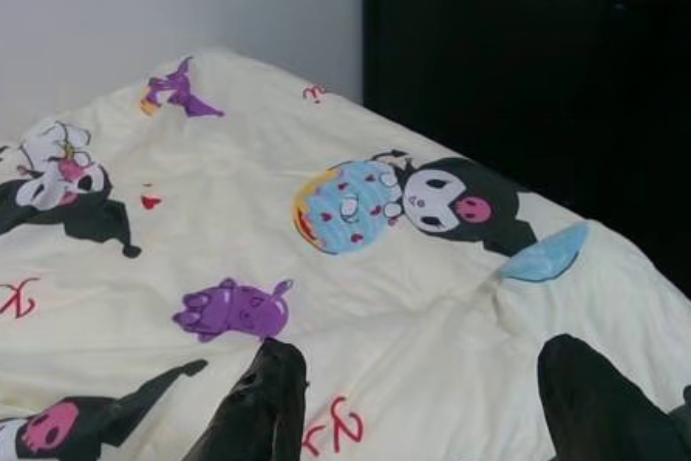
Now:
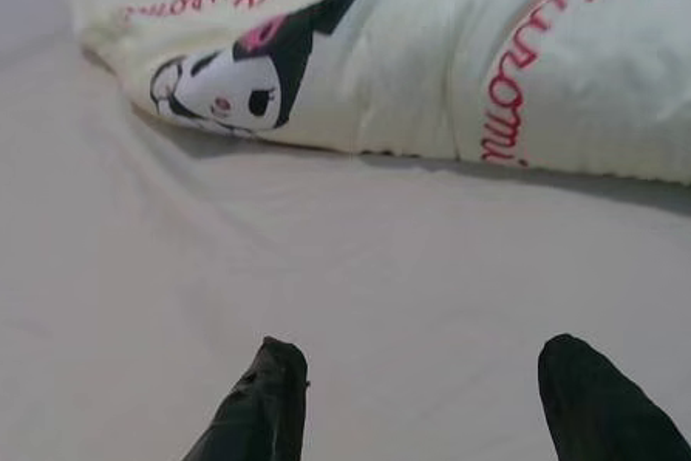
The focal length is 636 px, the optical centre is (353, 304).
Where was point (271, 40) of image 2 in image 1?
[58, 445]
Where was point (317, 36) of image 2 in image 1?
[106, 446]
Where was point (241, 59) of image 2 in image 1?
[26, 458]
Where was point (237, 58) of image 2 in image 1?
[21, 456]
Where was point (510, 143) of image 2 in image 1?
out of view
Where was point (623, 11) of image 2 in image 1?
out of view
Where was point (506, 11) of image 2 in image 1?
hidden
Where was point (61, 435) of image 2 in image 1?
out of view
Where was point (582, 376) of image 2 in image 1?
on the gripper
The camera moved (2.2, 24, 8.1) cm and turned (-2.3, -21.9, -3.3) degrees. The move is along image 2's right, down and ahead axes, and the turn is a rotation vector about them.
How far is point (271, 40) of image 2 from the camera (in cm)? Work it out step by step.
Same point in image 1: (58, 445)
Lens distortion: small
With the camera's turn undone = (58, 445) rotated by (2.3, 21.9, 3.3) degrees = (315, 398)
Disparity in y = 398 - 40 = 358 px
Pixels from centre = 398 - 304 = 94 px
Depth = (focal length * move down - pixels from centre * move ahead) / disparity = (636 * 24 - 94 * 8.1) / 358 = (15264 - 761.4) / 358 = 14502.6 / 358 = 40.5 cm
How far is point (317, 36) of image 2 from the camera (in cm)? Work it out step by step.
Same point in image 1: (106, 446)
Lens distortion: small
With the camera's turn undone = (106, 446) rotated by (2.3, 21.9, 3.3) degrees = (355, 404)
Disparity in y = 404 - 36 = 368 px
Pixels from centre = 404 - 304 = 100 px
Depth = (focal length * move down - pixels from centre * move ahead) / disparity = (636 * 24 - 100 * 8.1) / 368 = (15264 - 810) / 368 = 14454 / 368 = 39.3 cm
